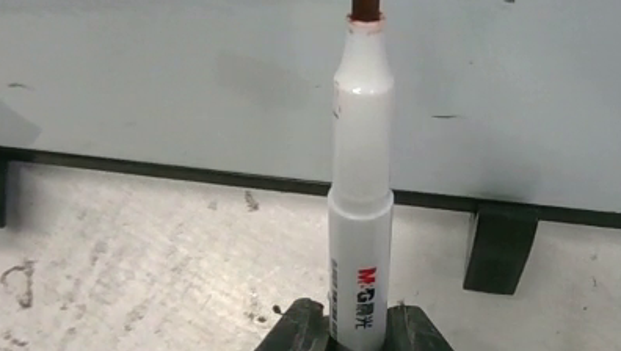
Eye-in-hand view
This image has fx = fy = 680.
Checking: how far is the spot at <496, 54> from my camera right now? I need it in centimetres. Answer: 11.3 cm
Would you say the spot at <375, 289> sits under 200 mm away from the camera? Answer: yes
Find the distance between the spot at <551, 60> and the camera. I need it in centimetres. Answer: 11.2 cm
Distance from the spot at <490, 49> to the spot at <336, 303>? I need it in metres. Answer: 0.049 m
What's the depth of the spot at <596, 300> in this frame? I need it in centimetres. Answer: 17.0 cm
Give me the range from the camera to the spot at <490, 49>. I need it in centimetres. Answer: 11.3 cm
